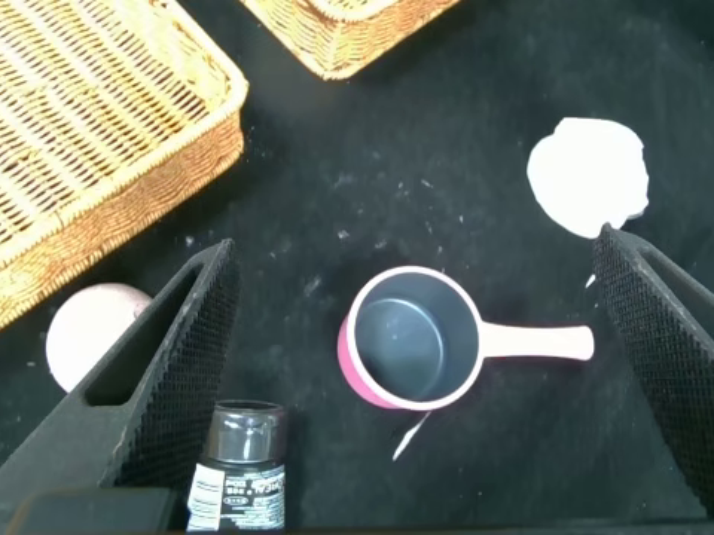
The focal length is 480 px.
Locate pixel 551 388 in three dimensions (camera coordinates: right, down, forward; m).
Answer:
(0.146, 0.091, 0.355)

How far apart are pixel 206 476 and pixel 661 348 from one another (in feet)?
0.761

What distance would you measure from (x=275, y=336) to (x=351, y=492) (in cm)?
11.1

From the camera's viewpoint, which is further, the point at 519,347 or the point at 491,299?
the point at 491,299

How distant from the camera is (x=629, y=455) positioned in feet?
1.148

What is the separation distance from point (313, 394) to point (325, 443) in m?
0.032

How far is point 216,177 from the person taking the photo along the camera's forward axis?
1.164 ft

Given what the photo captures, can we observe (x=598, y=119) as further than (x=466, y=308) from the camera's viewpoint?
Yes

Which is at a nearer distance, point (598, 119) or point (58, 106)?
point (58, 106)

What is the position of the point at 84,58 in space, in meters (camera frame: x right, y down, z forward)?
(-0.198, -0.152, 0.355)

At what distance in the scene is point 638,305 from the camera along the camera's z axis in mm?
100

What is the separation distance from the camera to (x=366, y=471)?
309mm

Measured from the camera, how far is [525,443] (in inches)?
13.24

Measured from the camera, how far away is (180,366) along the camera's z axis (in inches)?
3.32

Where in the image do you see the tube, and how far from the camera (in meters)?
(240, 468), 0.254 meters

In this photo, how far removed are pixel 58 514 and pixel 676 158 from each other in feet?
1.836

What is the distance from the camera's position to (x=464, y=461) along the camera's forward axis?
323mm

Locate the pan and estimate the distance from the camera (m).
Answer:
[409,338], 0.343 m

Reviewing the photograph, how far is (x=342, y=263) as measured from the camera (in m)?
0.354
